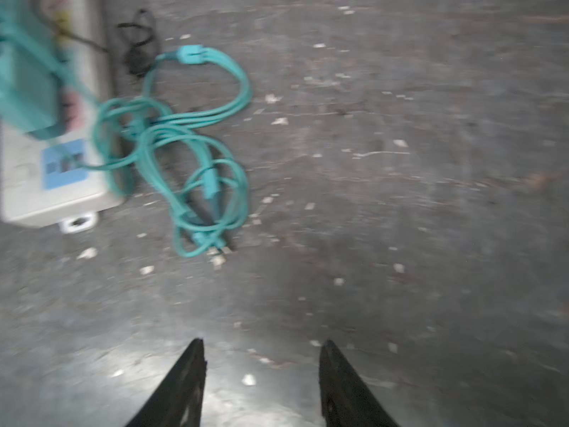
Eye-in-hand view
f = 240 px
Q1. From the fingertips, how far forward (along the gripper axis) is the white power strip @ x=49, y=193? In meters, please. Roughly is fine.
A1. About 0.11 meters

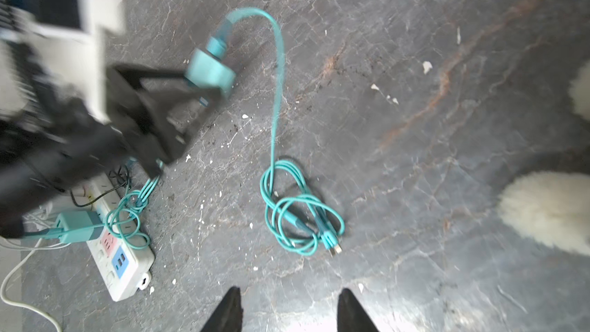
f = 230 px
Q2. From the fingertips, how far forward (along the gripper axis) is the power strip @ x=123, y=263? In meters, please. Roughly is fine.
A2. About 0.18 meters

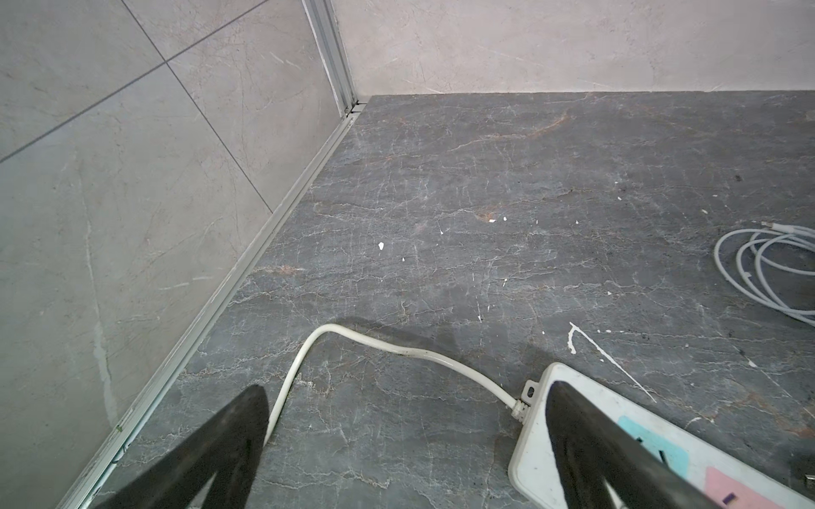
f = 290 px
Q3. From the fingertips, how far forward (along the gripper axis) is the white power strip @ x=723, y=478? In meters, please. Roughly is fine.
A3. About 0.02 meters

